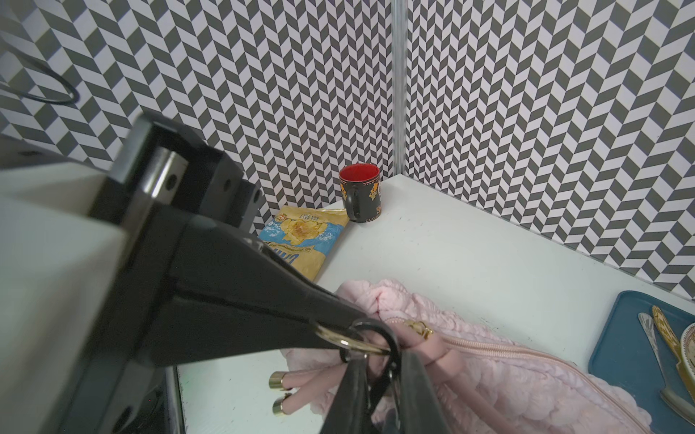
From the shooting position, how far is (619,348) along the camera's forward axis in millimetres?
343

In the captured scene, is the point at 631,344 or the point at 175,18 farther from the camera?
the point at 175,18

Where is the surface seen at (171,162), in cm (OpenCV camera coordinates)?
(-6.3, -1.9, 8.2)

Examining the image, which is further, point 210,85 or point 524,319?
point 210,85

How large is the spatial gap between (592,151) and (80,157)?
855mm

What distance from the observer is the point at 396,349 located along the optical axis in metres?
0.106

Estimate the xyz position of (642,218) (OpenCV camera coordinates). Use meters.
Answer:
(0.475, -0.007, 0.403)

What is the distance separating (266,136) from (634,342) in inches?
28.41

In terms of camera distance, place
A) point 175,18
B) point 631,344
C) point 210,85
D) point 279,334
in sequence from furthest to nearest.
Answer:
point 210,85, point 175,18, point 631,344, point 279,334

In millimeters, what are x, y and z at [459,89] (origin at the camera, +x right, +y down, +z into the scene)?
(239, -291, 567)

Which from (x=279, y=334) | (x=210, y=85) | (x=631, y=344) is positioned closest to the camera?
(x=279, y=334)

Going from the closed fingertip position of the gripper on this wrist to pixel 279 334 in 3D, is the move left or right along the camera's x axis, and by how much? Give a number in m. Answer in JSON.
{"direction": "left", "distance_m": 0.037}

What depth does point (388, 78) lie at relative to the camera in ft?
2.265

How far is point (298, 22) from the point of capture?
49.5cm

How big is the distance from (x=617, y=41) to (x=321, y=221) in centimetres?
56.2

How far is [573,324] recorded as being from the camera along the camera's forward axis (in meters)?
0.378

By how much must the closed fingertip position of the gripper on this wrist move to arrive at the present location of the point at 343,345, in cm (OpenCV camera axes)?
(-1.1, 0.0, 1.4)

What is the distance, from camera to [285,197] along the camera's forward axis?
634 millimetres

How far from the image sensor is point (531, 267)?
475 mm

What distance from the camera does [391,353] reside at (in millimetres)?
103

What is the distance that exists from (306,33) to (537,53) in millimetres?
446

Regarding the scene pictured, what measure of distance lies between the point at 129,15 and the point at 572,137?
750 millimetres

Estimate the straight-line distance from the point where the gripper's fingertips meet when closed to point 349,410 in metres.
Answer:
0.030

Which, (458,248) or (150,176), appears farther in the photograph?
(458,248)

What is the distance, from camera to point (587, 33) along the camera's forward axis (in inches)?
14.77

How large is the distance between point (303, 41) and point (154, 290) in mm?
587

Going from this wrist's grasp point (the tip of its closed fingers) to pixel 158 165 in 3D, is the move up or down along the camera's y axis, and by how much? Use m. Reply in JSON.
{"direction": "up", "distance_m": 0.069}
